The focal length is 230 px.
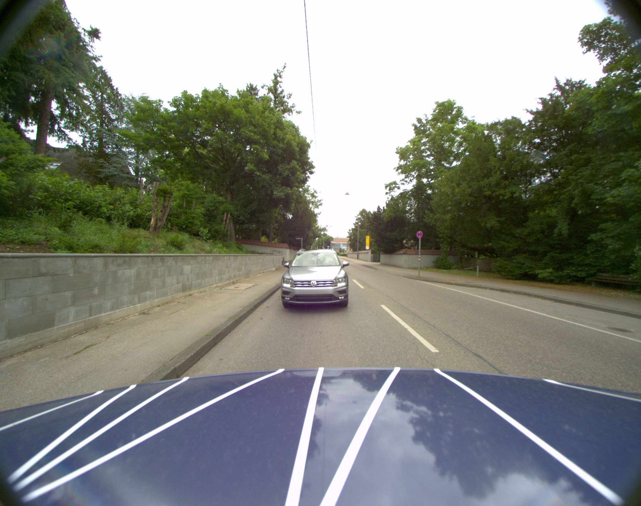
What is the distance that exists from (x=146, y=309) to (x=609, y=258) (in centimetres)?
1771

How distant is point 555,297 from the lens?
8.92 metres

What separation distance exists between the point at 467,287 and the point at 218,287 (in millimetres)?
11430

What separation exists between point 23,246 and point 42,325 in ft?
8.21

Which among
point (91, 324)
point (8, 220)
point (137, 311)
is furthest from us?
point (8, 220)

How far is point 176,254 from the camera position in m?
7.77

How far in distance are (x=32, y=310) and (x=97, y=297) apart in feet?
2.89

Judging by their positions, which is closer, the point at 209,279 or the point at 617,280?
the point at 209,279

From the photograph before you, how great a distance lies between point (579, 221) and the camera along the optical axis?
38.2ft

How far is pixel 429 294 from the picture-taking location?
9.10 metres

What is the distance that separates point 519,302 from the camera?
8282 millimetres

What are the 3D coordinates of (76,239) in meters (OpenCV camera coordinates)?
(-6.23, -0.41, 5.70)

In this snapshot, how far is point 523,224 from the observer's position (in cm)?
1423

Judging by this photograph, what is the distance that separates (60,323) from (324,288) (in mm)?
4551

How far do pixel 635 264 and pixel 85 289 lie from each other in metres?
16.0

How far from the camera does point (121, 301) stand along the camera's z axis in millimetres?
4383

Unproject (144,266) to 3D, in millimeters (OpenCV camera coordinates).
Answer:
(-3881, 248, 4915)

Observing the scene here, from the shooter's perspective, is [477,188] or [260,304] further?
[477,188]

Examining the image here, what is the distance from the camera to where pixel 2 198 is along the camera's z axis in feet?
13.3

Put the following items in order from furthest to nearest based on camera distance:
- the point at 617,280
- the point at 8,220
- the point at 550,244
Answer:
the point at 550,244, the point at 617,280, the point at 8,220

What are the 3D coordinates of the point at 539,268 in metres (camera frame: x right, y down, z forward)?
(12.04, 0.70, 12.47)

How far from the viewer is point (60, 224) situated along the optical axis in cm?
536

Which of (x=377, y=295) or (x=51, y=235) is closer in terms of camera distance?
(x=51, y=235)
